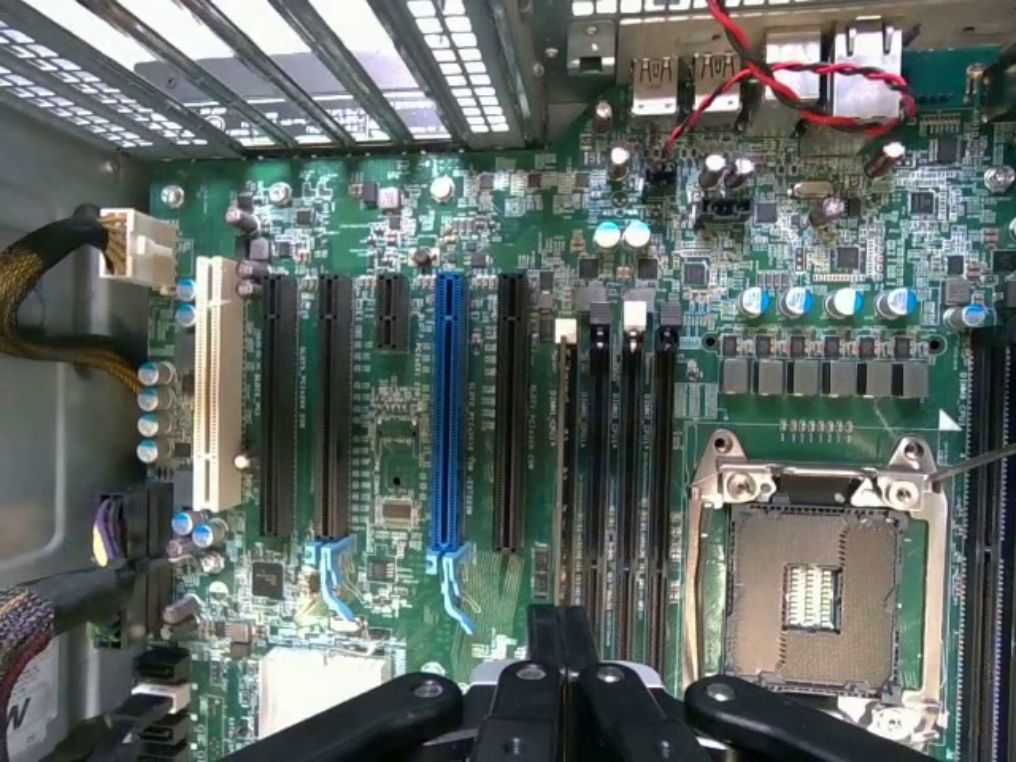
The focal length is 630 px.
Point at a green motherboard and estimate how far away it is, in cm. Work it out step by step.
Location: (646, 357)
Opposite edges: (242, 406), (967, 404)
Size in pixels = sqrt((967 - 242)^2 + (406 - 404)^2) = 725 px
Physical size ≈ 23.8 cm
Depth = focal length * physical size / size in pixels = 630 * 23.8 / 725 = 20.7 cm
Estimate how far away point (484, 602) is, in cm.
21.2
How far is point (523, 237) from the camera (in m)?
0.208
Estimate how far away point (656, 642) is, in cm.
20.1
